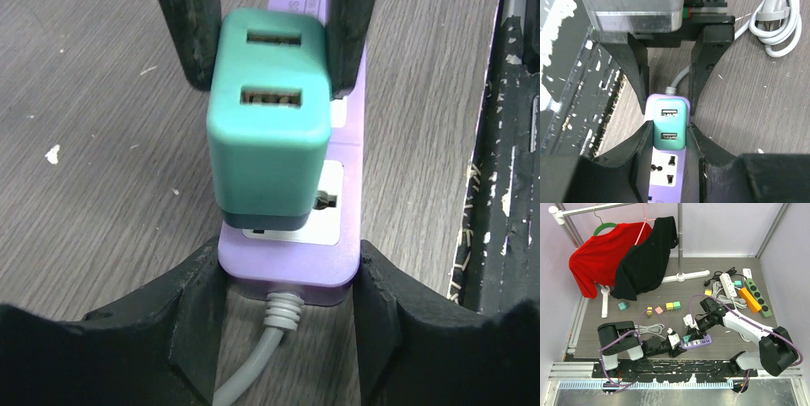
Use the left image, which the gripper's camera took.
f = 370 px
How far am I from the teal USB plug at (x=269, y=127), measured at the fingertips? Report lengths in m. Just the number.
0.086
